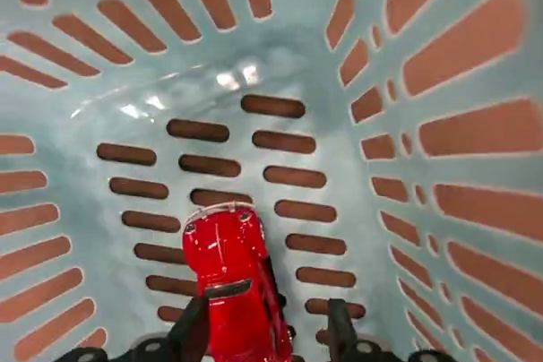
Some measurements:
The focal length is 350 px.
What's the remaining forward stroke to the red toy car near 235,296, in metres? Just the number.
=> 0.023
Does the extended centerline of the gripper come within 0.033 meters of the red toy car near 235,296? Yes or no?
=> Yes
